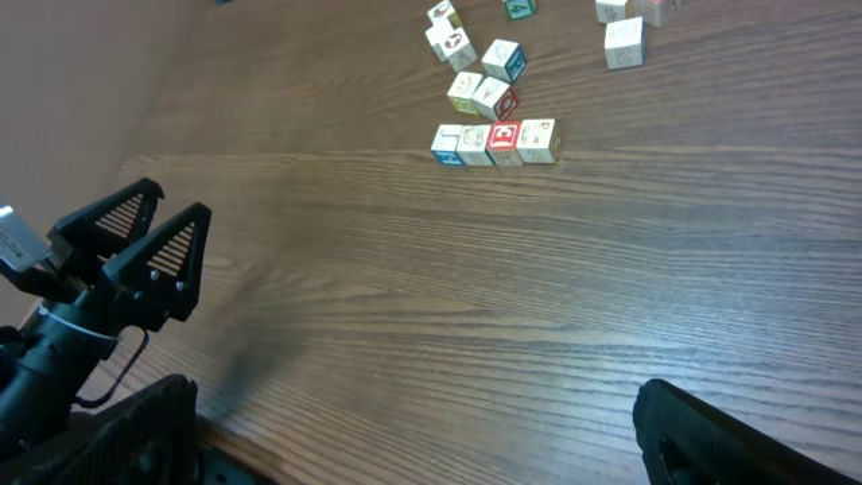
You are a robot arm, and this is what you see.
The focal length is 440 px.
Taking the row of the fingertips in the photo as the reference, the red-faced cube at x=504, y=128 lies above it.
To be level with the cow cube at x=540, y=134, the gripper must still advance 12.8 in.
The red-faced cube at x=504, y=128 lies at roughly 16.2 in from the camera.
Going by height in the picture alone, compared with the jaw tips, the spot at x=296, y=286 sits higher.
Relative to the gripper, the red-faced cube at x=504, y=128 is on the right.
